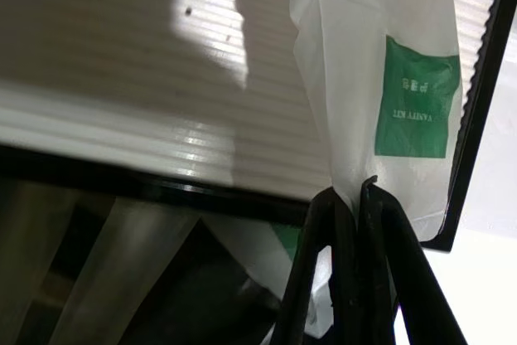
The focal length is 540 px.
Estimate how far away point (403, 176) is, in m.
0.144
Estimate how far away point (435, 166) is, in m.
0.149
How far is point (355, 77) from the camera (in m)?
0.131
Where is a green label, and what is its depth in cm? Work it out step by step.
Position in the image: (420, 84)
Opposite edges: (412, 157), (423, 54)
Size in pixels = √((423 − 412)² + (157 − 54)²) = 104 px
Real size ≈ 2.6 cm
Distance from the camera = focal length × real size ÷ size in pixels = 540 × 2.6 ÷ 104 = 13.5 cm
